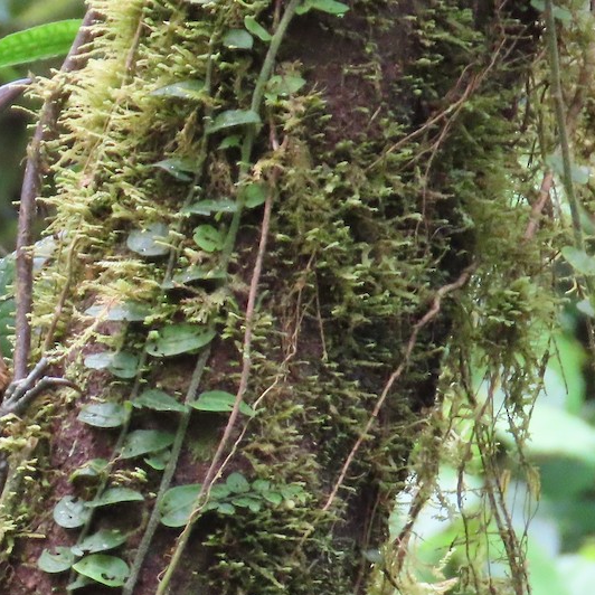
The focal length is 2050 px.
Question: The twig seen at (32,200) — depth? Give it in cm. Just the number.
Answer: 66.0

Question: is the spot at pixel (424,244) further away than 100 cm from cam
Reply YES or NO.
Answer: NO.

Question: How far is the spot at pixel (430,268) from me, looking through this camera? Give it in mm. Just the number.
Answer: 593

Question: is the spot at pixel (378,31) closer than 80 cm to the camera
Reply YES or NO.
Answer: YES.

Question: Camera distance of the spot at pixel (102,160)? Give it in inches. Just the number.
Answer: 23.8

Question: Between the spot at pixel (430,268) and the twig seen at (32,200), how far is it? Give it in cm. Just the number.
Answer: 13.7

